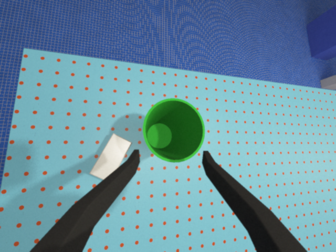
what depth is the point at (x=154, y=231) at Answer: around 24.8cm
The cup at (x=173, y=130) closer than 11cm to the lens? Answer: no
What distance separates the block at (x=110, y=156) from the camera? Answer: around 21.8cm
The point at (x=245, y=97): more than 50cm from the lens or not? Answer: no
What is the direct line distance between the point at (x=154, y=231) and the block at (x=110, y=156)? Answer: around 15.9cm
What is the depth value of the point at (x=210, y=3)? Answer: around 119.1cm
